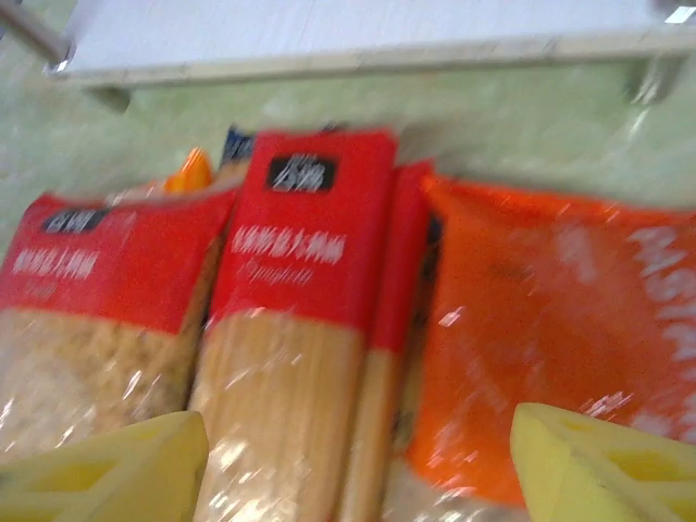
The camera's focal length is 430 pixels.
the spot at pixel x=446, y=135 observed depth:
11.6 inches
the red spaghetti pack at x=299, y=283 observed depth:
8.0 inches
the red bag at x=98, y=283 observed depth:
8.6 inches
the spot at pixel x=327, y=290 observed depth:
7.9 inches
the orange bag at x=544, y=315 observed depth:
6.9 inches
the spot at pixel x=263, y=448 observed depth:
7.4 inches
